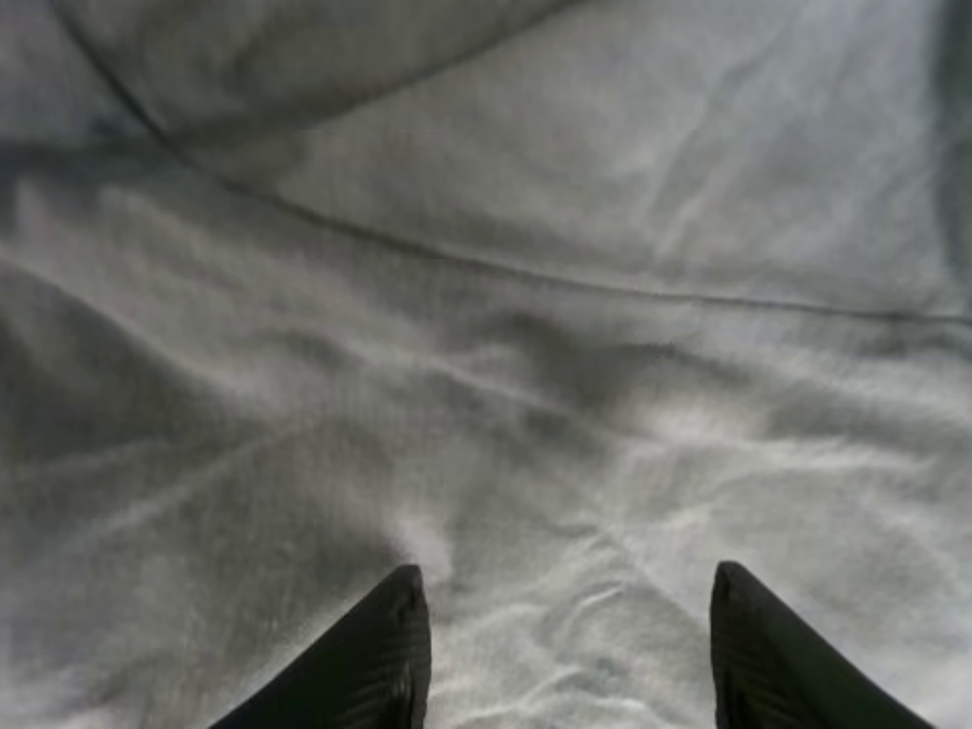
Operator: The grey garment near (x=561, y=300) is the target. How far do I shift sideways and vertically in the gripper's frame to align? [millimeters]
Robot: Left: 1 millimetre, then up: 32 millimetres
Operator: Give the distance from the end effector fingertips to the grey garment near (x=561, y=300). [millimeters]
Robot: About 49 millimetres
